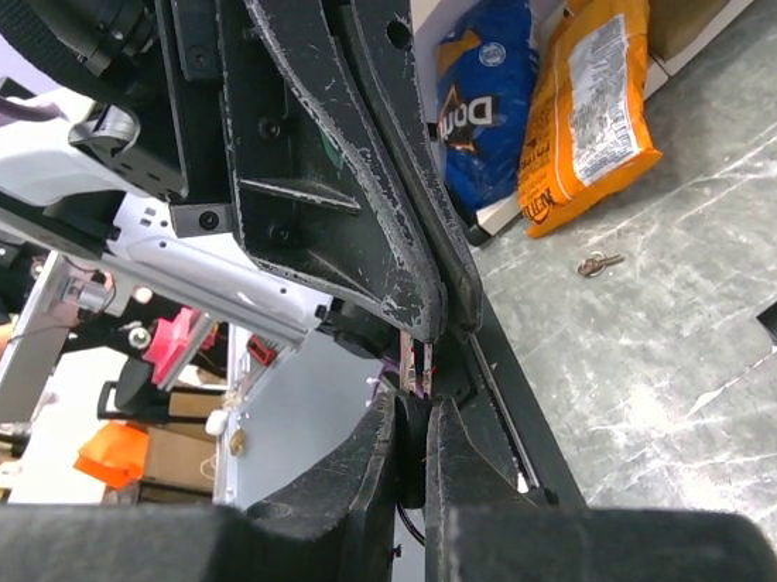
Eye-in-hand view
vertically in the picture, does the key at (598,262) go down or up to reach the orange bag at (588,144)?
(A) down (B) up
(B)
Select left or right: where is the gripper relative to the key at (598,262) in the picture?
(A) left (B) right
(A)
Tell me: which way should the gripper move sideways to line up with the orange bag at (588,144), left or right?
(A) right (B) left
(A)
